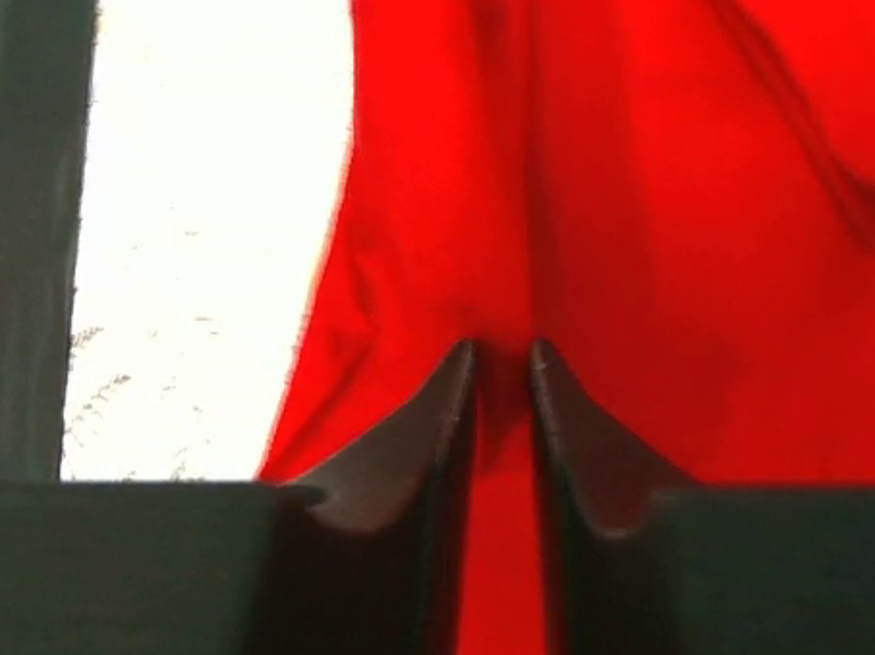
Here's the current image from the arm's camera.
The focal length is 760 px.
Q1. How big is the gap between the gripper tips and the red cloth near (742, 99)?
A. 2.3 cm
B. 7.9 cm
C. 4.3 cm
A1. B

